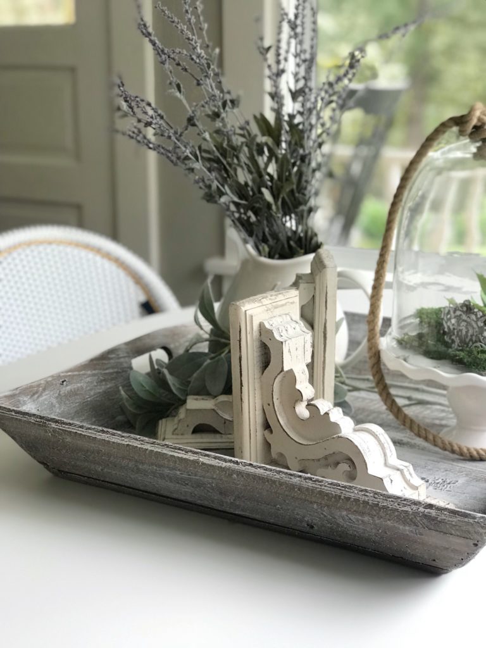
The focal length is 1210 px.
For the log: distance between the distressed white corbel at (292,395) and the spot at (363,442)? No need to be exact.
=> I'd say 0.1 m.
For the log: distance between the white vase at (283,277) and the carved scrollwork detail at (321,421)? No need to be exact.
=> I'd say 0.3 m.
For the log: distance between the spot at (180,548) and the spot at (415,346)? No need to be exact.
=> I'd say 0.4 m.
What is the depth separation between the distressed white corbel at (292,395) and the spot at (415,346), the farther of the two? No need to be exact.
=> Around 0.2 m, I think.
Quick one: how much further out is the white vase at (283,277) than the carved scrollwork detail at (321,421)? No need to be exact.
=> By about 0.3 m.
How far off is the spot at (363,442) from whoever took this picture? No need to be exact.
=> 1.2 m, roughly.
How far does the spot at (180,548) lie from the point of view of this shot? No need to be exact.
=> The depth is 1.3 m.
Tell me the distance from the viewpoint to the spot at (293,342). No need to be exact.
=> 1.3 m from the camera.
